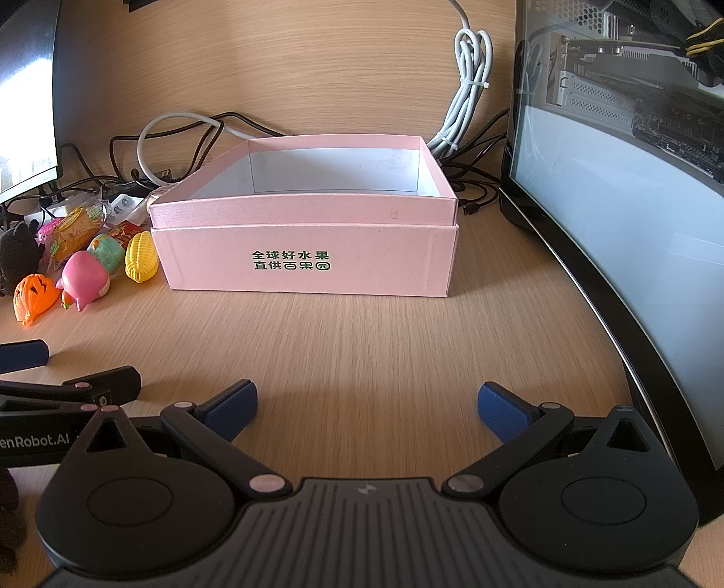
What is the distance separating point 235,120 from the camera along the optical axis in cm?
35.4

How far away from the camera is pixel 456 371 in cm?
16.3

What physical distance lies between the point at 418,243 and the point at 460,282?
0.055 meters

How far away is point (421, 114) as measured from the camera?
1.147ft

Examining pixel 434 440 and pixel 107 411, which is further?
pixel 434 440

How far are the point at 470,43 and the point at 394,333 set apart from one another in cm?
30.7

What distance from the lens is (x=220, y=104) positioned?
34.2cm

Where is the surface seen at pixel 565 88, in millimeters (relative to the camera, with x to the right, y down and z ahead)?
(153, -166, 185)

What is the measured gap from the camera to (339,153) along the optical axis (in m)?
0.326

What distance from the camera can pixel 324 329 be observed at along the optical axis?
18.7cm

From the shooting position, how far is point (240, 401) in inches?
4.36

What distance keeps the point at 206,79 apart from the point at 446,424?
0.448 meters

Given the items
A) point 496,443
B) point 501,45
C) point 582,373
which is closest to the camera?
point 496,443

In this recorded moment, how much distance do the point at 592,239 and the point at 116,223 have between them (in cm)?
43.4

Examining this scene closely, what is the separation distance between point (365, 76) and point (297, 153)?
12.5cm

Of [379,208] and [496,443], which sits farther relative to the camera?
[379,208]

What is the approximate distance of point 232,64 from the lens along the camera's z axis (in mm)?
309

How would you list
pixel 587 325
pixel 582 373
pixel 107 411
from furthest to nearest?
pixel 587 325
pixel 582 373
pixel 107 411

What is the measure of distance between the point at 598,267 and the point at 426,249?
0.113 m

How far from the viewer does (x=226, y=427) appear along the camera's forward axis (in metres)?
0.097

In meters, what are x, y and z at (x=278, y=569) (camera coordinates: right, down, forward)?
(-0.011, 0.034, 0.032)

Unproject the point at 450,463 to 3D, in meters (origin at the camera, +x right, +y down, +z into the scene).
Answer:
(0.034, 0.066, 0.124)

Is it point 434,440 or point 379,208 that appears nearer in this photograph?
point 434,440
